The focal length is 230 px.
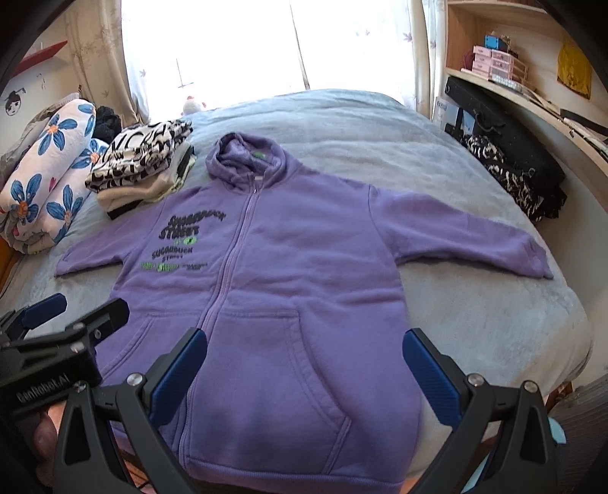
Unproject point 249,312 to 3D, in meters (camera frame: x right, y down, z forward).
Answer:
(-0.070, 0.063, 0.279)

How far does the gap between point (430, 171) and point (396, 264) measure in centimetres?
33.6

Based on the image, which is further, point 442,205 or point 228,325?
point 442,205

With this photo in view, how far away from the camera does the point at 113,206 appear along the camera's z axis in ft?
1.63

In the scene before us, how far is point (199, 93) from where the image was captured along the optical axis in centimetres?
107.0

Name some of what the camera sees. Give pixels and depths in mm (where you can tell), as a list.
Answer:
- bed (474, 303): 266 mm
- rolled floral quilt (45, 174)
- large purple zip hoodie (274, 289): 306 mm

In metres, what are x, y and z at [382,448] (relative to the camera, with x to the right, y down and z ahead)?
(0.072, 0.176, 0.157)

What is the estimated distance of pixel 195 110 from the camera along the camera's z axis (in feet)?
3.62

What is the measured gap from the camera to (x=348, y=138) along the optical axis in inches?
24.27

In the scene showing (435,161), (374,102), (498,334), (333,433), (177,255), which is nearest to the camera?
(333,433)

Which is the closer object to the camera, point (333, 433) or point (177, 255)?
point (333, 433)

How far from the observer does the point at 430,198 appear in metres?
0.40

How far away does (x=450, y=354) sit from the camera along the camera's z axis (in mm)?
228

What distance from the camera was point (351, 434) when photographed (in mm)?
171

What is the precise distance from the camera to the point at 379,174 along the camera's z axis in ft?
1.60

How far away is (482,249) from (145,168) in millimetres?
763

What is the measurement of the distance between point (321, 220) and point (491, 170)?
31.95 inches

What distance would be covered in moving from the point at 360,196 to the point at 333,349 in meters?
0.30
